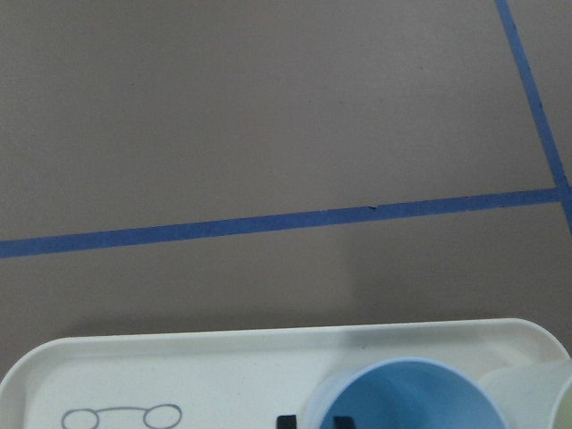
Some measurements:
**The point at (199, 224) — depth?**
24.9 centimetres

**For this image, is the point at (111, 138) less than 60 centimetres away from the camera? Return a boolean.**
true

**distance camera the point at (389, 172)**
27.1 centimetres

